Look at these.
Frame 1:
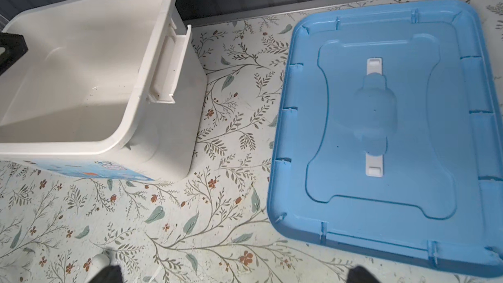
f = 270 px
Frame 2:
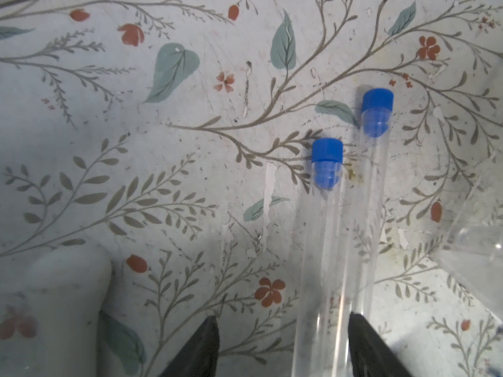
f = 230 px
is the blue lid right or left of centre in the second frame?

right

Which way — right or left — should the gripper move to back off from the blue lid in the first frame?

left

